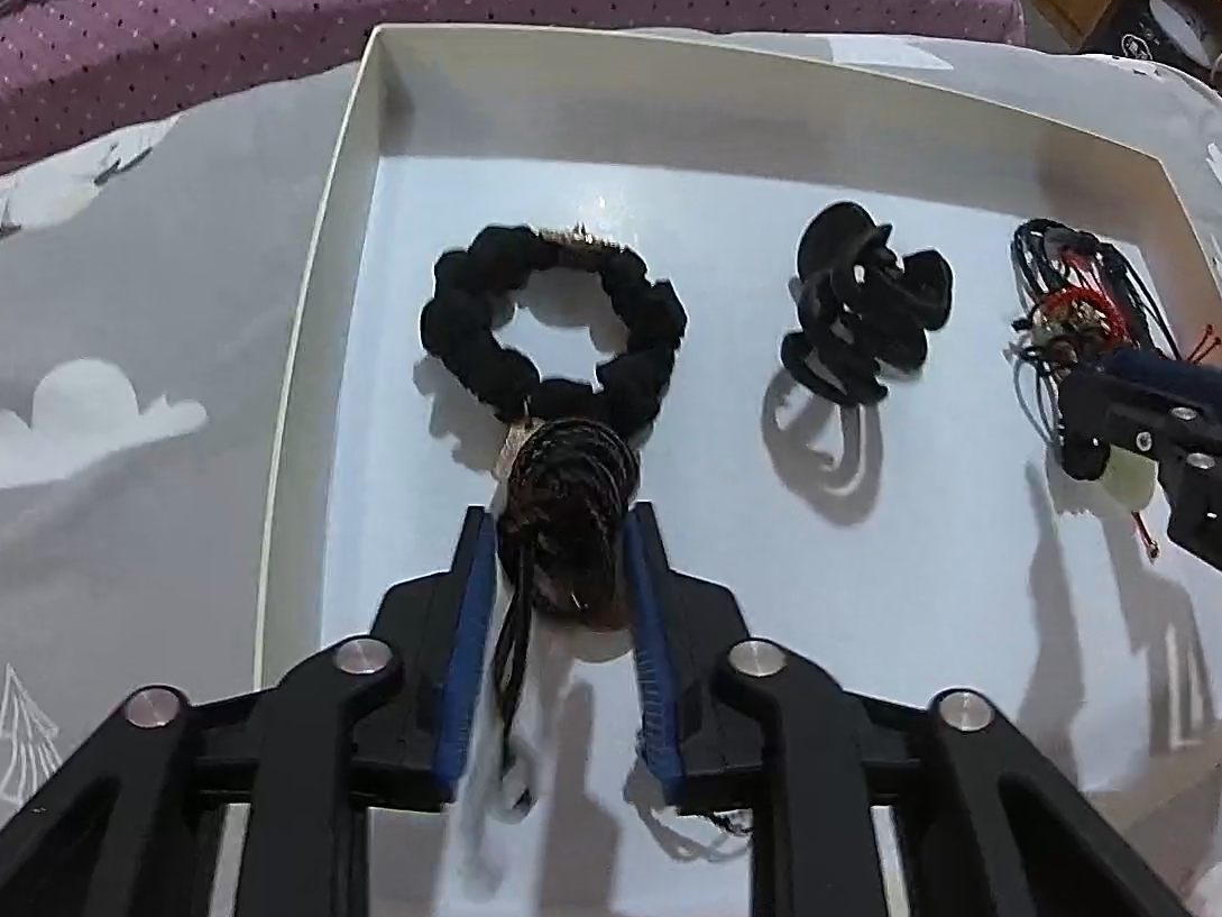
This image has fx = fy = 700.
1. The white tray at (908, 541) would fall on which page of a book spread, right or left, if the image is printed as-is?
right
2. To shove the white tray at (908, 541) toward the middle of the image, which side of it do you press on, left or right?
right
